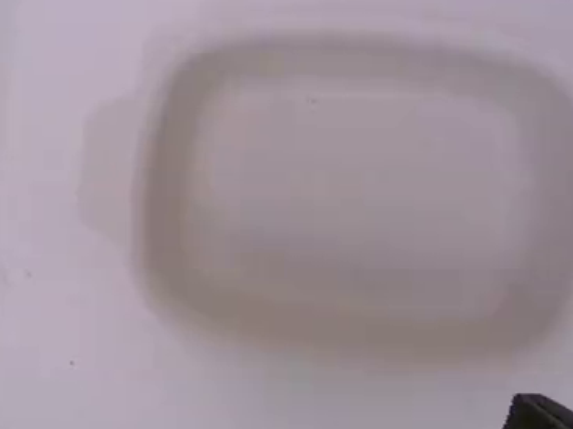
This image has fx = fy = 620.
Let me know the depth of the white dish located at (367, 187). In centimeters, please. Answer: 29.4 centimeters
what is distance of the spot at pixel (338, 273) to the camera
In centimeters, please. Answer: 29.4 centimeters
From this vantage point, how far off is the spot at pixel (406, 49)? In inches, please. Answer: 10.6 inches
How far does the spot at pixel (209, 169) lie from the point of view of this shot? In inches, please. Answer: 11.5 inches
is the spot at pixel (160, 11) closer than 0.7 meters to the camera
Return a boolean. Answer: True
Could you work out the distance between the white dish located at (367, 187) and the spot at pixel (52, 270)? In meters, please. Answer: 0.159 meters
